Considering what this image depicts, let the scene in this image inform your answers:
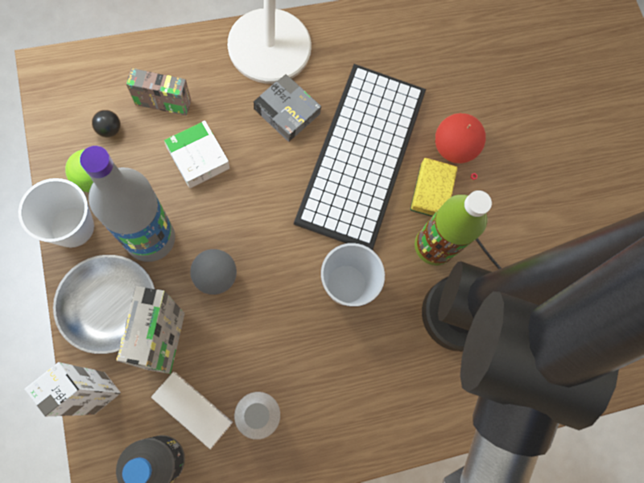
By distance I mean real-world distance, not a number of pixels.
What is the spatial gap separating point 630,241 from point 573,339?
77 mm

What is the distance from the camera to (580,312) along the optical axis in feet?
1.327

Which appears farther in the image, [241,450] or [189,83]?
[189,83]

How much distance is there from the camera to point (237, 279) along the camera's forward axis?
2.967 feet

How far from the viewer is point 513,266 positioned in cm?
64.1

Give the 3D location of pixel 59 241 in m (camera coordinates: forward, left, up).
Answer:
(0.819, 0.361, 0.001)

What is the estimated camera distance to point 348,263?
2.993 ft

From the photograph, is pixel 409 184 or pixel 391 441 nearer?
pixel 391 441

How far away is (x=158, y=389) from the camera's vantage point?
0.824 metres

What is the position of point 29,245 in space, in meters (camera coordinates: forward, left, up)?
(1.538, 0.755, -0.009)

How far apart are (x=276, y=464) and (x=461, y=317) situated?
333mm

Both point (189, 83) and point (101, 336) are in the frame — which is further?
point (189, 83)

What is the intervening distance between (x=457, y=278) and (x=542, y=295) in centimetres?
24.1

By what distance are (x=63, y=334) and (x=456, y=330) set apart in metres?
0.559

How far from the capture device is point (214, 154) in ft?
3.027

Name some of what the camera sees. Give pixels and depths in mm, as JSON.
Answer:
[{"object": "bottle", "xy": [452, 228], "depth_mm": 788}, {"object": "ball", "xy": [105, 123], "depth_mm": 910}]

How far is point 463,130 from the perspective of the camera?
923 millimetres

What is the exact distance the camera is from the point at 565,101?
1.037m
